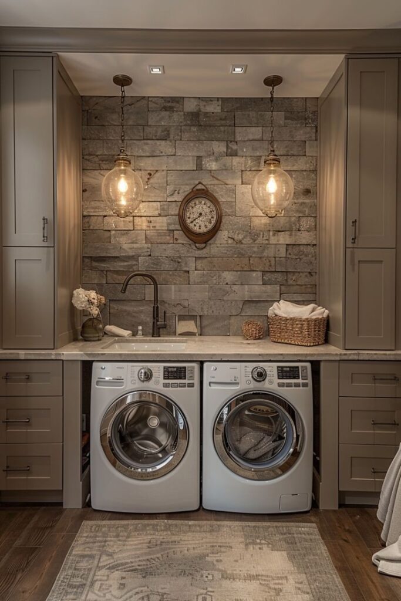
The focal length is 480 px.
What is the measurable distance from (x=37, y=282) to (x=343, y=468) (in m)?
2.08

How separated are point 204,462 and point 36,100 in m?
2.30

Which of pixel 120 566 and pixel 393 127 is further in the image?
pixel 393 127

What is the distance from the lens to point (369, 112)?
282 centimetres

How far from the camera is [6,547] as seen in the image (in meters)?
2.34

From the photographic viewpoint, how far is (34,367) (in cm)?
276

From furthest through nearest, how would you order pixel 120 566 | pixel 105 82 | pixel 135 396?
pixel 105 82
pixel 135 396
pixel 120 566

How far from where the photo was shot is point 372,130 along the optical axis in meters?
2.83

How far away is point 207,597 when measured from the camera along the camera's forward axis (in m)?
1.96

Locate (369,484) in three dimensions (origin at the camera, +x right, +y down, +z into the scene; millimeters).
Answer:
(967, 1056, 2771)

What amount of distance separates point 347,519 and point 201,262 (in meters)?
1.88

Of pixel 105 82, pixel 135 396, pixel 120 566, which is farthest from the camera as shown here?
pixel 105 82

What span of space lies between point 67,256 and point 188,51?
142 cm

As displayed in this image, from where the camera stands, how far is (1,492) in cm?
282

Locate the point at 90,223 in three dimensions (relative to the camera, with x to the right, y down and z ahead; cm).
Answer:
(-79, -55, 347)

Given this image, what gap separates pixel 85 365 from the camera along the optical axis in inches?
126

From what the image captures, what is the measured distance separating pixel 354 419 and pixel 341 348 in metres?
0.41

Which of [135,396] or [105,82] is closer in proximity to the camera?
[135,396]

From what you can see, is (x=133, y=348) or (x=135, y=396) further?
(x=133, y=348)

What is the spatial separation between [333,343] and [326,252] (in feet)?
2.06

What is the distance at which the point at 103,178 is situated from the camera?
11.4ft

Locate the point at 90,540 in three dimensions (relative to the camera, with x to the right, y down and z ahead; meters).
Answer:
(-0.55, 1.20, 2.41)

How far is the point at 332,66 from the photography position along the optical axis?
2928 millimetres
